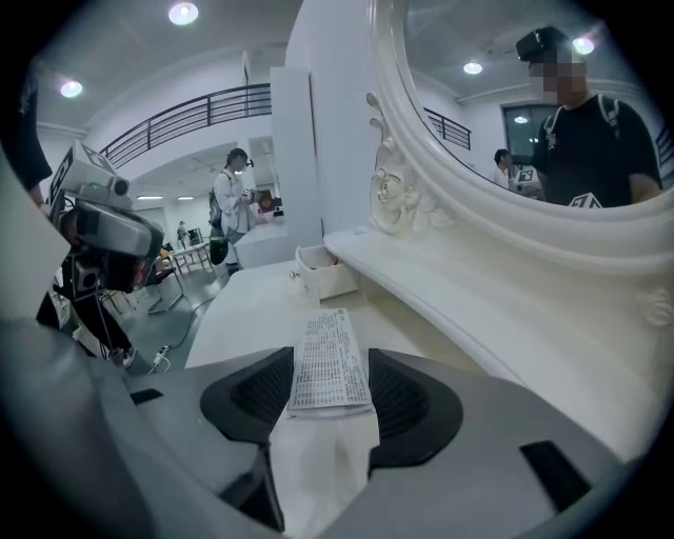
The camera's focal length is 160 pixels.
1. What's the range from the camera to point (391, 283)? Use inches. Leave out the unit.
6.7
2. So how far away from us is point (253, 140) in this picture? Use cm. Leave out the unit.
236.3
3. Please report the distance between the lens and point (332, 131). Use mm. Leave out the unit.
562
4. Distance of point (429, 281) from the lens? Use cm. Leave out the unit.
16.3
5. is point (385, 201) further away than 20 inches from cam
no
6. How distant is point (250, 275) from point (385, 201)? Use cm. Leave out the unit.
41.7
